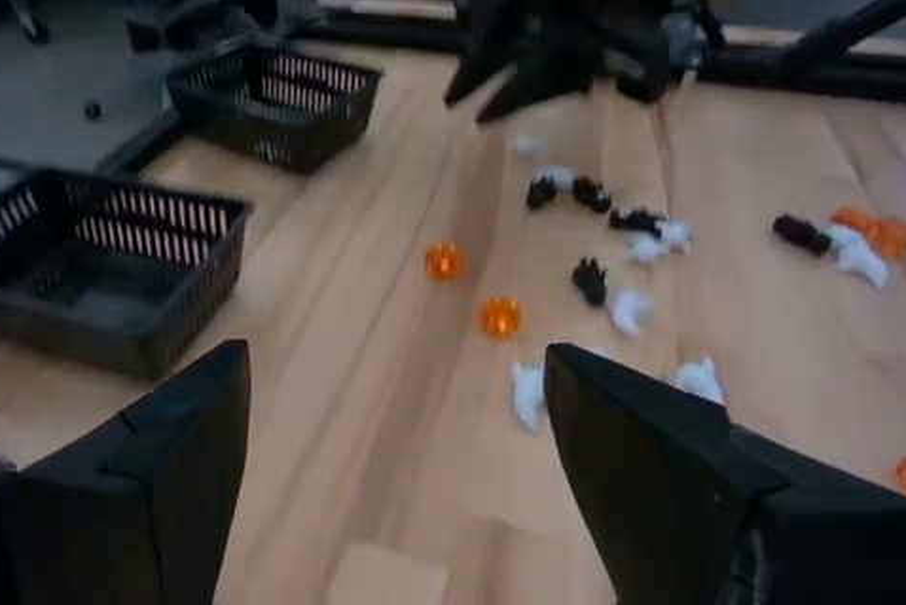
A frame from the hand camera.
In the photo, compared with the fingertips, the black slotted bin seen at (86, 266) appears higher.
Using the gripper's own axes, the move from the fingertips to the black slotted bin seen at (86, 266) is 7.6in to the left, 3.0in down and 10.6in forward.
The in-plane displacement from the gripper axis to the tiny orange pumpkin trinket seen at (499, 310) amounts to 2.4in to the right and 3.2in down.
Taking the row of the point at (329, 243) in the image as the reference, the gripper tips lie below it.
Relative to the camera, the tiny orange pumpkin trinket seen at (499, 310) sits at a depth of 13.4in.
